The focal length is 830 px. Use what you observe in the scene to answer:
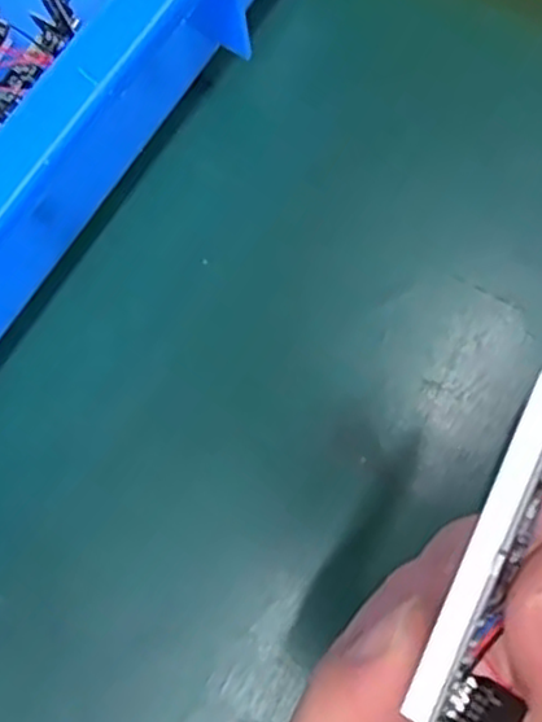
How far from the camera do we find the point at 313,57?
0.865 ft

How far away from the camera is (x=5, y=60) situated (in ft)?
0.82

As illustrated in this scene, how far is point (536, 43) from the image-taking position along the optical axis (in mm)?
256

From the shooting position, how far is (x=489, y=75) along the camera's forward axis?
0.26 m

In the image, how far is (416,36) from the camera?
0.26 meters

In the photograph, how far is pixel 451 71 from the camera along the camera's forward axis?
10.35 inches

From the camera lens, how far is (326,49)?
0.26m

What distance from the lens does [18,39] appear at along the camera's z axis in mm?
251
